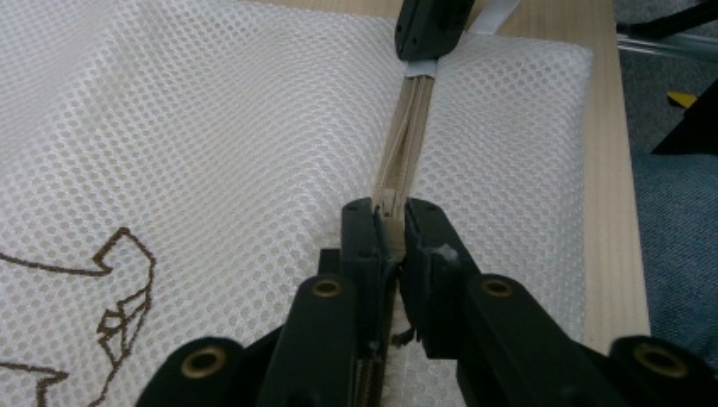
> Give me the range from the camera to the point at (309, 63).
16.6 cm
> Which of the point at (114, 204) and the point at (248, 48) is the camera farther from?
the point at (248, 48)
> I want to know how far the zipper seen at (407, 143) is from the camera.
14.7 cm
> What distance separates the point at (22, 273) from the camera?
12.7 cm
